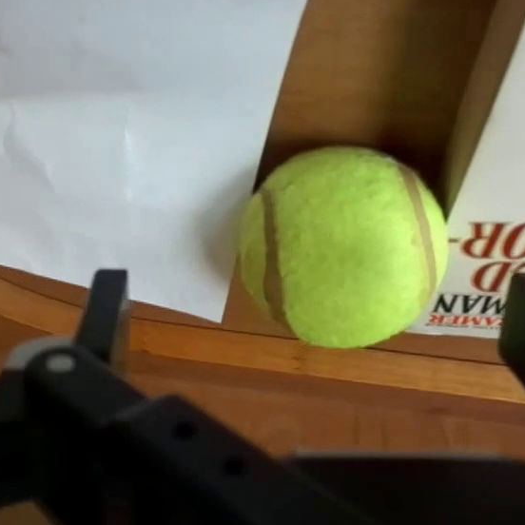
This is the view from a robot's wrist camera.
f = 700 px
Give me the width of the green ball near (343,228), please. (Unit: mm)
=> 59 millimeters
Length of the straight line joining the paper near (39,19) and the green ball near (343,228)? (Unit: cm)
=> 10.1 centimeters
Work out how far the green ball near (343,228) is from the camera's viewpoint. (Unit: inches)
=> 7.7 inches
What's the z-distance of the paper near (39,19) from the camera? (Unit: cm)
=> 18.8 centimeters
